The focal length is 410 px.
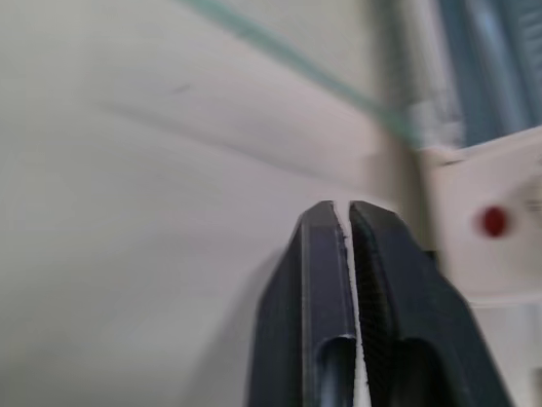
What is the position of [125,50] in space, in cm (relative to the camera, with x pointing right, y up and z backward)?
(-4.0, 4.2, -11.0)

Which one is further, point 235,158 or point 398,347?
point 235,158

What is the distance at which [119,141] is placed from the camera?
0.334ft

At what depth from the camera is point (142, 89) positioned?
0.363ft

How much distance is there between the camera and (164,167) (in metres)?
0.110

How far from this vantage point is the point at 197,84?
12.6cm

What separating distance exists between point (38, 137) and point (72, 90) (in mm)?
15

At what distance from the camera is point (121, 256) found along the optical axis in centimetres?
9.5

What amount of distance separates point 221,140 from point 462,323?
0.293 ft

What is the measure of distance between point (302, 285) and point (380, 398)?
2.3 cm

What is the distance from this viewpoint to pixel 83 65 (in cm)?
10.0

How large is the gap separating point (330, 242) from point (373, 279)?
12 mm

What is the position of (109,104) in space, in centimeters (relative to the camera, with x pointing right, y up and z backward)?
(-4.1, 2.5, -10.2)

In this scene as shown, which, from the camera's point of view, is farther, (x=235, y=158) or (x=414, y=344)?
(x=235, y=158)

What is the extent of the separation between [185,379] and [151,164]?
0.054 meters

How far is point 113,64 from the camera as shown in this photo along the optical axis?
0.106 meters

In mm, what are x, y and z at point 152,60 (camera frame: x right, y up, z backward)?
(-34, 41, -116)

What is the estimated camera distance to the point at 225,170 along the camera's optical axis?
126 mm

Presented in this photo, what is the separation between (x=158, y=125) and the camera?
11.2 cm
